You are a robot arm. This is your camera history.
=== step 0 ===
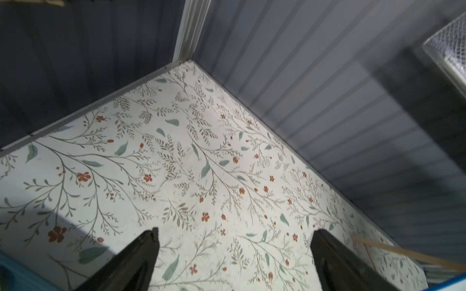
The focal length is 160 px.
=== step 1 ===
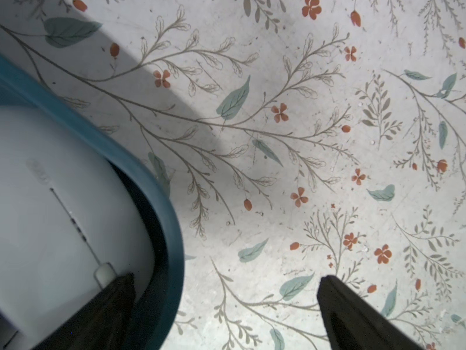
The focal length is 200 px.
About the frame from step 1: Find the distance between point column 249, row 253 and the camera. roughly 149 mm
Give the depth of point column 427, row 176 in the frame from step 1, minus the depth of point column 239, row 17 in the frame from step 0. -240 mm
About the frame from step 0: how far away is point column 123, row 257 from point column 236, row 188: roughly 321 mm
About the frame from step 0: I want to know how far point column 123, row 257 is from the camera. roughly 71 mm
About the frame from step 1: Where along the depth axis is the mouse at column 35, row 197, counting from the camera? roughly 69 mm
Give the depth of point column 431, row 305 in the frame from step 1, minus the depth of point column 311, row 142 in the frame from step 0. -361 mm
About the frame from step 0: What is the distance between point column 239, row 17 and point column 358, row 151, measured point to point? roughly 497 mm
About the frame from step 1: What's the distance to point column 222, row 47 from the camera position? roughly 139 mm
